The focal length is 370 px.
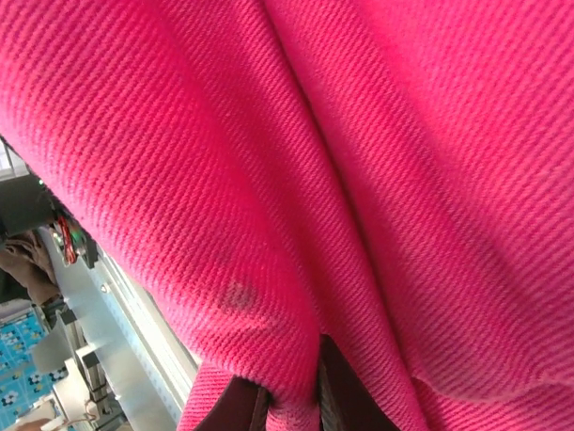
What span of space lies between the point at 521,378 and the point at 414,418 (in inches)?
1.28

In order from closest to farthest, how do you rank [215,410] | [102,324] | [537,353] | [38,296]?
[215,410] → [537,353] → [102,324] → [38,296]

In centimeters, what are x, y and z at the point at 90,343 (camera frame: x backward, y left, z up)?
(-74.6, 40.2, -26.3)

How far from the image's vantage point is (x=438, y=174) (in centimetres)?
8.9

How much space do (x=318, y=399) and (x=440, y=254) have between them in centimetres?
4.6

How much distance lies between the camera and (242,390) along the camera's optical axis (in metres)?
0.065

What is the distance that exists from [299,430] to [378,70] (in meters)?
0.085

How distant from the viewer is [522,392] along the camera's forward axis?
0.092 m

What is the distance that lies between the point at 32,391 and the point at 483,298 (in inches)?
155.33

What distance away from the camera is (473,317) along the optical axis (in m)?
0.092

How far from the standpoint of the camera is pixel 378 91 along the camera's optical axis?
9.2cm

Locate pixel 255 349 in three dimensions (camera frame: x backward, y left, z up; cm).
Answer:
(-7.3, 0.6, -2.7)

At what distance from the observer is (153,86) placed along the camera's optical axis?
0.073 metres

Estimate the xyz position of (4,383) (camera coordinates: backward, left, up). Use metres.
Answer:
(-2.971, 2.318, -1.375)

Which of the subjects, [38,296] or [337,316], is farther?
[38,296]

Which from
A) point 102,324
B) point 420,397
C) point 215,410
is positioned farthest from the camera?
point 102,324

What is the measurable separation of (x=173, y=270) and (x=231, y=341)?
1.8cm

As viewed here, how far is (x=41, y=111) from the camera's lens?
6.8 cm

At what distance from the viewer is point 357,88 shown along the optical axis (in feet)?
0.306

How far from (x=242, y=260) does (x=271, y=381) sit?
25 mm

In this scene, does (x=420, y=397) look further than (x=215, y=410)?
Yes

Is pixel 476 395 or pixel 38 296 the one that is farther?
pixel 38 296

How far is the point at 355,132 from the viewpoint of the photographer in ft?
0.317
